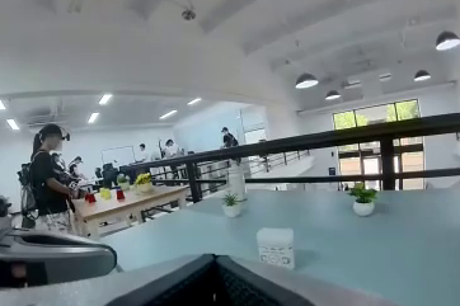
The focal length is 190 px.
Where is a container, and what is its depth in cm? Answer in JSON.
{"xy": [275, 249], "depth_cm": 36.1}
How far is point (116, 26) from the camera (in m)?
2.702
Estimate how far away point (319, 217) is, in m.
0.574
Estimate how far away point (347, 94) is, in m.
5.693
